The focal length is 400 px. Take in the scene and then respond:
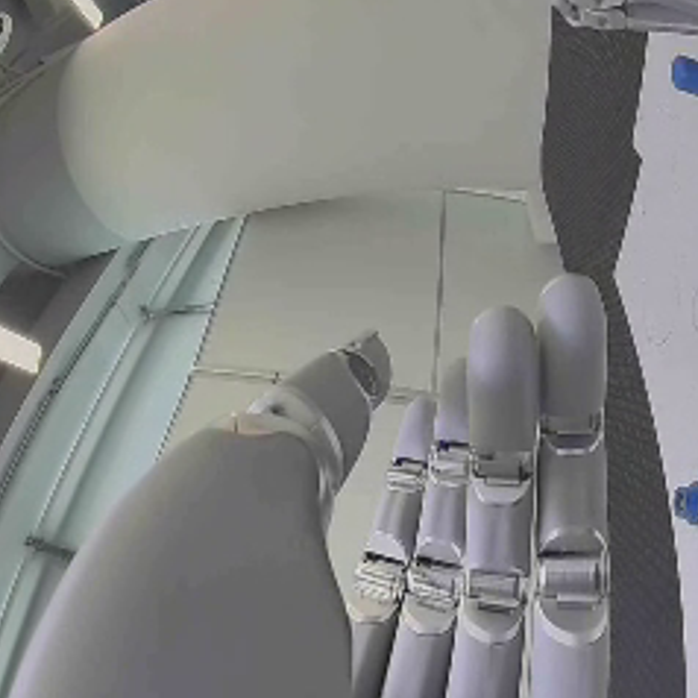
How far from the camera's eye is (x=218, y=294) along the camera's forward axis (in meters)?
1.78

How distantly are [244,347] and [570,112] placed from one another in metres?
1.31

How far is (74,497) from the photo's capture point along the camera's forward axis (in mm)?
1378

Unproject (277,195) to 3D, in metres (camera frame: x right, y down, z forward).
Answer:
(-0.231, -0.425, 1.349)

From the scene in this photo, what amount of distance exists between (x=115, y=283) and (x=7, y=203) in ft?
2.01

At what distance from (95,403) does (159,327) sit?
429mm

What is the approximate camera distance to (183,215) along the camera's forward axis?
56.72 inches

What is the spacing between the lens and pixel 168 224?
1468 millimetres

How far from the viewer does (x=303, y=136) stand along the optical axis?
121.1 centimetres

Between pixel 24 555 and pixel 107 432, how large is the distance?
57.7cm

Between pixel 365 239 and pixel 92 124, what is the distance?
116.6 centimetres

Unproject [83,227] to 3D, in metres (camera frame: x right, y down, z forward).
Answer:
(-1.099, -0.484, 1.496)

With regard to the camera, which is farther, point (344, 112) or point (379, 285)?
point (379, 285)

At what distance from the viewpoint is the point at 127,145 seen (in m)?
1.29

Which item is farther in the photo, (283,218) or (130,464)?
(283,218)

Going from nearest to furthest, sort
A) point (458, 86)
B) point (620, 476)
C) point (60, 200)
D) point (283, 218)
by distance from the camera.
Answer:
point (620, 476), point (458, 86), point (60, 200), point (283, 218)

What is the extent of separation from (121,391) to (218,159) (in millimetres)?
958

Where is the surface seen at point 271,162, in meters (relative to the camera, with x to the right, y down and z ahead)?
(-0.237, -0.494, 1.281)

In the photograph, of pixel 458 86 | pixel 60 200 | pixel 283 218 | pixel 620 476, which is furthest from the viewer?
pixel 283 218

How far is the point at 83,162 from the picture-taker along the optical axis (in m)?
1.33

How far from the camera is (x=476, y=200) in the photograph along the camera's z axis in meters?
1.87

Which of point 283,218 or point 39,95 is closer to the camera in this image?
point 39,95

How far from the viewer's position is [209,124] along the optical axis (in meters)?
1.23
